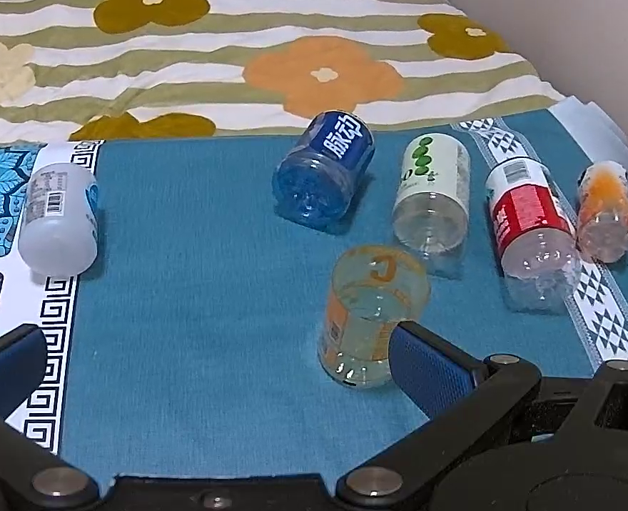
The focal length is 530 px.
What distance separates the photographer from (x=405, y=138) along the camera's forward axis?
1.764 ft

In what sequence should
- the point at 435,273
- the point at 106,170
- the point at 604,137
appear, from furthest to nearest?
1. the point at 604,137
2. the point at 106,170
3. the point at 435,273

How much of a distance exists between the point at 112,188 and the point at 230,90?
482 mm

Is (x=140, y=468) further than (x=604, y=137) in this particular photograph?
No

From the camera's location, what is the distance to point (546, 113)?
0.596m

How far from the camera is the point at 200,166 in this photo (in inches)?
18.52

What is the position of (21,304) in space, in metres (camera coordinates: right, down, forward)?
(-0.212, 0.040, 0.348)

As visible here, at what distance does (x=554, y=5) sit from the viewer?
1048 millimetres

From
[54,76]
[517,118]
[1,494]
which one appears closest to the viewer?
[1,494]

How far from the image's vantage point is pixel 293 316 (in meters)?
0.378

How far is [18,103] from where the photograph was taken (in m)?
0.815

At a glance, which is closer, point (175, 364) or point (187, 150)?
point (175, 364)

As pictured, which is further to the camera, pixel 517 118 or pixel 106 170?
pixel 517 118

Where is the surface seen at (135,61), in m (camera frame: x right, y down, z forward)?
(-0.324, -0.361, 0.903)

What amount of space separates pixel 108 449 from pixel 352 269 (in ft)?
0.599

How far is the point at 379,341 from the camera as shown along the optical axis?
0.304 meters

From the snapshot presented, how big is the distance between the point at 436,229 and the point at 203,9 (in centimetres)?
85.8

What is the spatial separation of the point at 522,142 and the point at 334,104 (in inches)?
15.73

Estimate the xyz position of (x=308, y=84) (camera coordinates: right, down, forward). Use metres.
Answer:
(-0.004, -0.295, 0.896)

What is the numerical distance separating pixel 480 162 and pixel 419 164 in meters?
0.130

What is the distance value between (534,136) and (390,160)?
19.6cm

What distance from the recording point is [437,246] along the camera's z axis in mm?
411

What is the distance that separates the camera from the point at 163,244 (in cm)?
40.6
